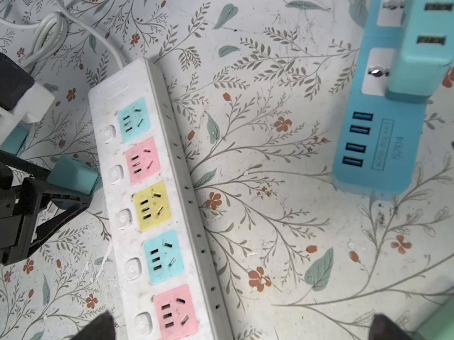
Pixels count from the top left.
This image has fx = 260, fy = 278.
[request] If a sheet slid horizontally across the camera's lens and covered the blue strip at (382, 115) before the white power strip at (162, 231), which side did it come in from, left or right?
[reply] right
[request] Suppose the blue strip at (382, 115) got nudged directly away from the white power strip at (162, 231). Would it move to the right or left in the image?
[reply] right
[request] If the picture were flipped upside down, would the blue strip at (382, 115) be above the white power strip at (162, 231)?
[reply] no
